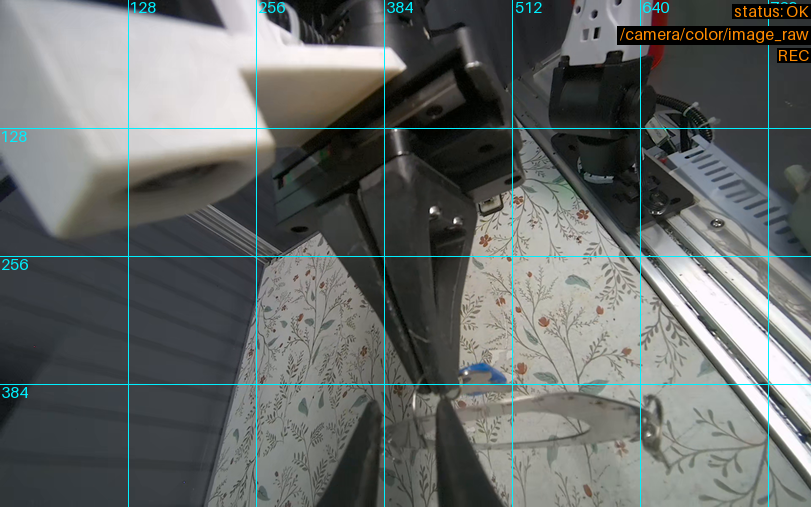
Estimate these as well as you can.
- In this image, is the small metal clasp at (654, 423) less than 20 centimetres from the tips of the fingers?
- No
